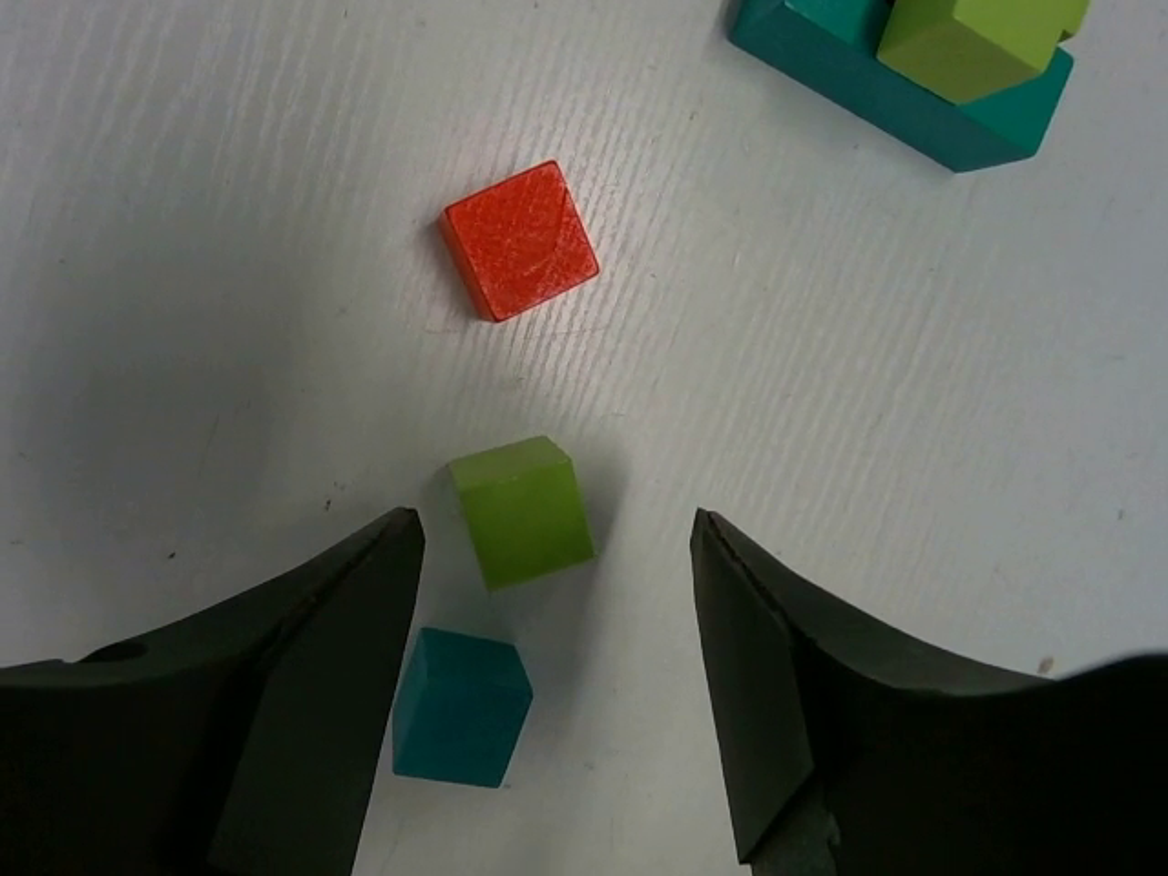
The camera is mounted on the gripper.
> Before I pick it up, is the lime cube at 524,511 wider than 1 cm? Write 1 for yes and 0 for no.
1
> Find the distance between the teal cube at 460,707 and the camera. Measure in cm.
16 cm
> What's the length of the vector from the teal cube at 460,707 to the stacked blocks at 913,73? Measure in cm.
17 cm
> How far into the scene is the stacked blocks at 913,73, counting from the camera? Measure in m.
0.15 m
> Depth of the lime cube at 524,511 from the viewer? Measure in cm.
15 cm
